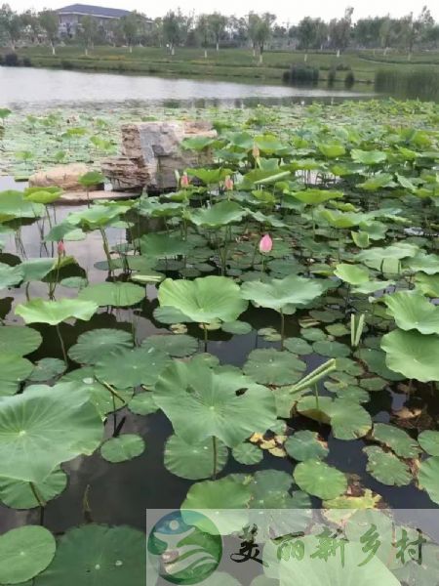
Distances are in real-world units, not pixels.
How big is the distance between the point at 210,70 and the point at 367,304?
39642 mm

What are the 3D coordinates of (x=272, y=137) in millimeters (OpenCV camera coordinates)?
(643, -1881, 5691)

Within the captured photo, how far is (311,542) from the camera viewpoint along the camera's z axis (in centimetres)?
113

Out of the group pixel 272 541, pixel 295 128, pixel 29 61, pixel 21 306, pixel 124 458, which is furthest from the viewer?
pixel 29 61

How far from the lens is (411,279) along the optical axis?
123 inches

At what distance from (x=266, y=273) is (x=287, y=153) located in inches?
96.9

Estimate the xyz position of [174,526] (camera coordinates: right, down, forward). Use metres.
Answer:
(-0.13, 0.69, 1.40)

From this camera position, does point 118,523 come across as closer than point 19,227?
Yes

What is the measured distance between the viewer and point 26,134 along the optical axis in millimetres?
8453

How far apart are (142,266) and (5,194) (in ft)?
3.89

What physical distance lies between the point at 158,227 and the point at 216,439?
2.86m

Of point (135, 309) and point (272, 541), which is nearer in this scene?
point (272, 541)

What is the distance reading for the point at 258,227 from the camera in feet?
13.9

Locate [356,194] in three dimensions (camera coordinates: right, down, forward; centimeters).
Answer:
(158, -113, 542)

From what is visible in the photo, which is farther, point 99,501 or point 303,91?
point 303,91

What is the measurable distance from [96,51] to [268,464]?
60.6 m

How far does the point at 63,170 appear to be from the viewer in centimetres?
521

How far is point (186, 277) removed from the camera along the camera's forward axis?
319 cm

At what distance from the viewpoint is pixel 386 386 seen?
2.20m

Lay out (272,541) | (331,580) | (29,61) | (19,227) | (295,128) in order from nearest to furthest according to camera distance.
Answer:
1. (331,580)
2. (272,541)
3. (19,227)
4. (295,128)
5. (29,61)

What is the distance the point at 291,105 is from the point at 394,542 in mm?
14949

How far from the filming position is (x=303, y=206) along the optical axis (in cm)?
401

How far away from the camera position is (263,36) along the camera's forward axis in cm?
4838
